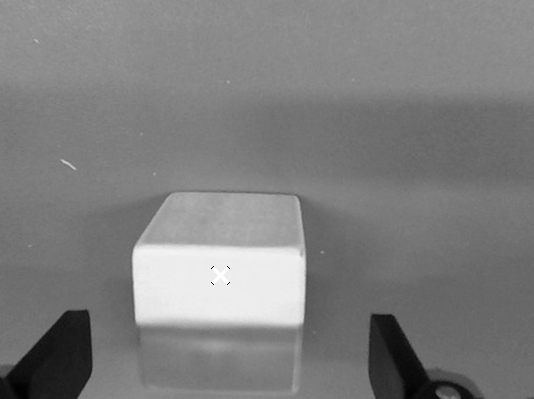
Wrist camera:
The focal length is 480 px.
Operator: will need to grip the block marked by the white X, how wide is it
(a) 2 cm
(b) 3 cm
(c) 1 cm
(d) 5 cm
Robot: (d) 5 cm
